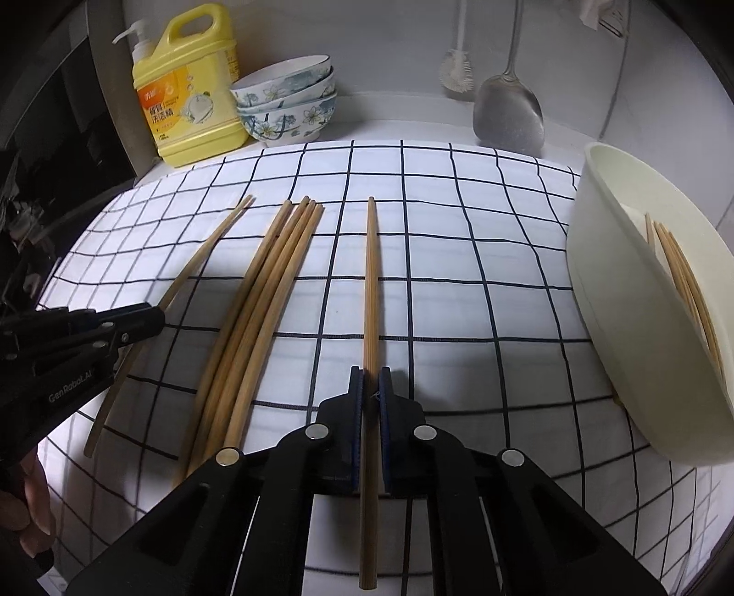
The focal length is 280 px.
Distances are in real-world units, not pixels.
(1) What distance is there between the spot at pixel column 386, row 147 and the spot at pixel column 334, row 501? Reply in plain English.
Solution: roughly 27.3cm
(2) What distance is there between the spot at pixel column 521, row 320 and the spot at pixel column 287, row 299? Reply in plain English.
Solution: roughly 13.7cm
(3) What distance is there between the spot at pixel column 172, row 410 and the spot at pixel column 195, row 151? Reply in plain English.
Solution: roughly 32.7cm
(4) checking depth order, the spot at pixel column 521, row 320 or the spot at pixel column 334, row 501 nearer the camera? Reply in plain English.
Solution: The spot at pixel column 334, row 501 is closest.
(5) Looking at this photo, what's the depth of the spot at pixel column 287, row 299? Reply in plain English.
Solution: 15.9cm, roughly.
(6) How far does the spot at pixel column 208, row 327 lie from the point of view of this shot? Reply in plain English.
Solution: The camera is 14.9cm from the spot at pixel column 208, row 327.
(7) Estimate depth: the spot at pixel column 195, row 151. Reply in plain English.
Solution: 27.3cm from the camera.
